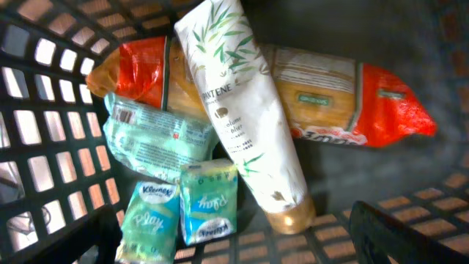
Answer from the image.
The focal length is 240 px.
How far am I from the Pantene tube at pixel (242,103), measured at the fingertips?
[A] 5 cm
[B] 25 cm
[C] 12 cm
[D] 53 cm
[C]
how much further forward from the jaw tips to the mint wipes packet at pixel (153,143)
[A] 7 cm
[B] 13 cm
[B]
How far away is the orange pasta bag at pixel (344,95) from the hand's fingertips?
[A] 16 cm
[B] 9 cm
[C] 31 cm
[D] 5 cm
[A]
In the left-right direction, how far is the mint wipes packet at pixel (153,143) from the fingers?
[A] left: 8 cm
[B] right: 8 cm
[A]
